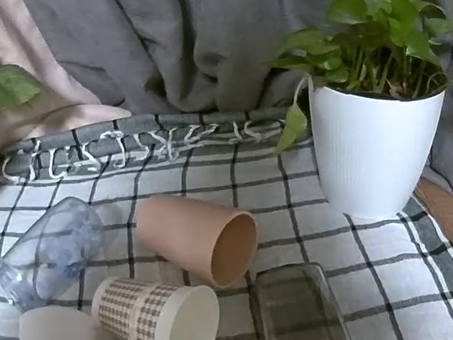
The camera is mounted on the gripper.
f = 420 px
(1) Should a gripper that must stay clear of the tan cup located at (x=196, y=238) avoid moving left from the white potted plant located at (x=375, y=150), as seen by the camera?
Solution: yes
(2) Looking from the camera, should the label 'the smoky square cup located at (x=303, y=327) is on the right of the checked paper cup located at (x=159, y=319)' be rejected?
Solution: no
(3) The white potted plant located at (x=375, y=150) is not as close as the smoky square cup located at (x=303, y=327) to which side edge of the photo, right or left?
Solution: left
